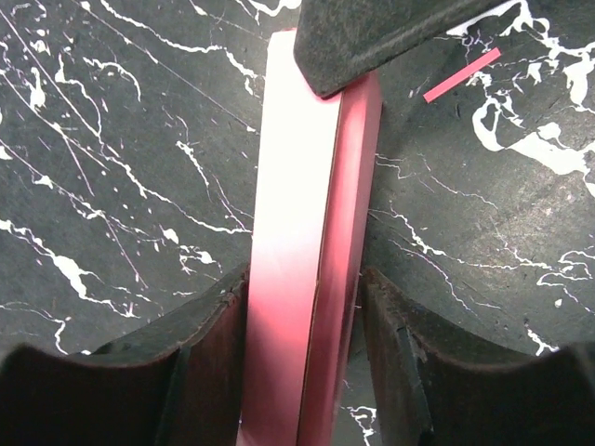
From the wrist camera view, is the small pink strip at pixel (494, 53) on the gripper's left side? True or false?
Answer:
False.
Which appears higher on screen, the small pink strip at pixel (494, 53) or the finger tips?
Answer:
The small pink strip at pixel (494, 53).
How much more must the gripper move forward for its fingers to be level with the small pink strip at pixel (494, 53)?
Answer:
8.2 centimeters.
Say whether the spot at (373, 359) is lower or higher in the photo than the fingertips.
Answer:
Lower.
